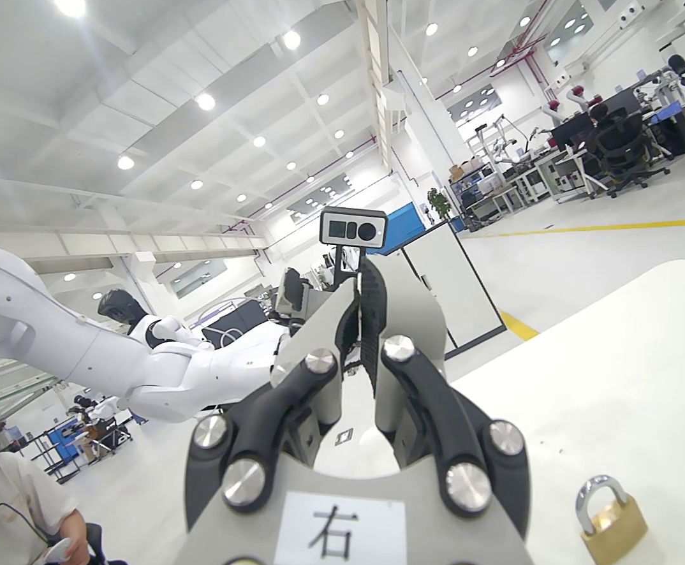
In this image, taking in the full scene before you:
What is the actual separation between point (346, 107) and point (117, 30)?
12.349ft

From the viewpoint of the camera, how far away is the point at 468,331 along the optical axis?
90.03 inches

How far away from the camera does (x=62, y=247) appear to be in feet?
14.341

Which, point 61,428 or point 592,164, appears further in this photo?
point 61,428

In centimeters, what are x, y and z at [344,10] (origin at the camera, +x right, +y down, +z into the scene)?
(3.7, -335.1, 356.5)

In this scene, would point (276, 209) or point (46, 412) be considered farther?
point (276, 209)

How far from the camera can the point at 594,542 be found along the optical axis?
0.184m

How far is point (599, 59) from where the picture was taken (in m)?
5.044

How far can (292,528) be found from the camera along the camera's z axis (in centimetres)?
5.4

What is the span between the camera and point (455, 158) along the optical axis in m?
5.261

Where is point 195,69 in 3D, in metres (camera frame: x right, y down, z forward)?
(-1.584, -2.327, 3.197)

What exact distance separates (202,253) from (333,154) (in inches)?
136.88

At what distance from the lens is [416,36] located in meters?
4.392

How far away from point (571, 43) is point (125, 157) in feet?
26.138

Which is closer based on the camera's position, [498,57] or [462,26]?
[462,26]

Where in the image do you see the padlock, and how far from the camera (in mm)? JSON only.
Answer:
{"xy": [611, 522], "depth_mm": 185}

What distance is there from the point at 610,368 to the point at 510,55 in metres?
8.031

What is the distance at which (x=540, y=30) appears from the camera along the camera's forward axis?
18.545ft
